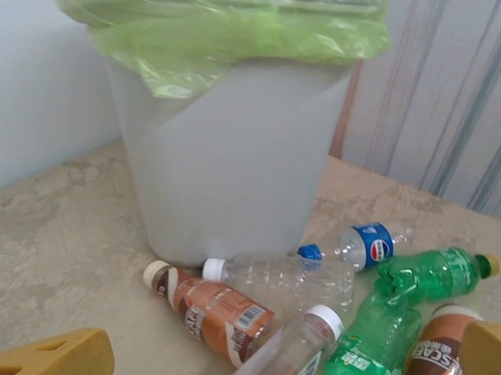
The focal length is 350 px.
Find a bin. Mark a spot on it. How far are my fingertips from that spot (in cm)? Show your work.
Where the fingertips would meet: at (282, 339), depth ≈ 9.4 cm
Bin: at (228, 161), depth ≈ 31.8 cm
Forward = object depth - fingertip depth = 31.8 - 9.4 = 22.4 cm
Right of the fingertips ≈ -4.8 cm
Down from the fingertips ≈ -8.0 cm
Total distance = √(forward² + right² + down²) = √(22.4² + (-4.8)² + (-8.0)²) = 24.3 cm
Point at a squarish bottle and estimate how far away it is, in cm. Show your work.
Location: (288, 284)
Edges: (203, 276), (352, 293)
Size in pixels = √((352 - 203)² + (293 - 276)²) = 150 px
Physical size ≈ 15.9 cm
Distance from the camera = focal length · physical size / size in pixels = 350 · 15.9 / 150 = 37.1 cm
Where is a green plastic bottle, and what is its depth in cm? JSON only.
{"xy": [361, 371], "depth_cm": 29.4}
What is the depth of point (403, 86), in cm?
62.8
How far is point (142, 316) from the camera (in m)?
0.371
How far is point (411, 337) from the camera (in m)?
0.335
